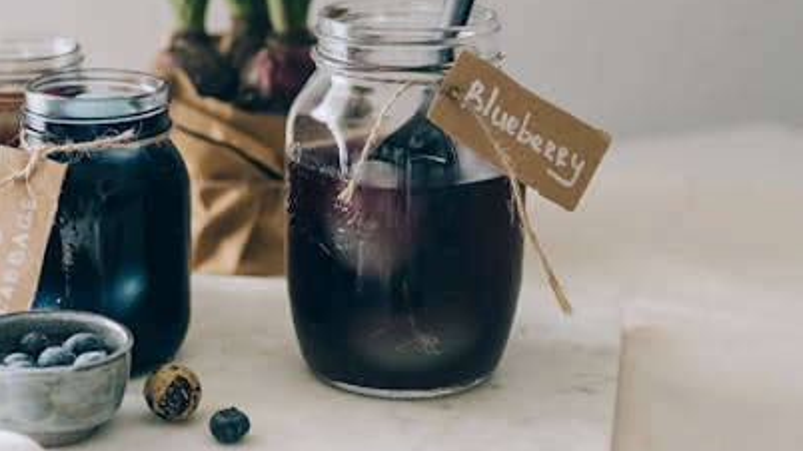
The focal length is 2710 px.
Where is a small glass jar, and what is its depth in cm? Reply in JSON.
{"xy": [396, 210], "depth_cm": 113.6}
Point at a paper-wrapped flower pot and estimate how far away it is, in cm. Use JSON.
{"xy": [232, 182], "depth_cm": 137.1}
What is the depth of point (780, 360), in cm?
125.4
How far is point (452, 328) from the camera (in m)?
1.148
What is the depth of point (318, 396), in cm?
116.9
